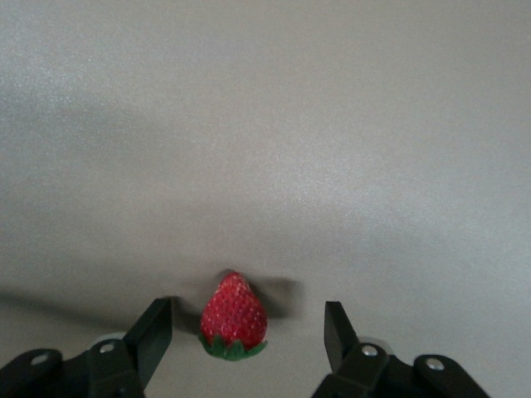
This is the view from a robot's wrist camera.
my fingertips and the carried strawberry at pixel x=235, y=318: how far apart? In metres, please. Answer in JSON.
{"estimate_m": 0.034}
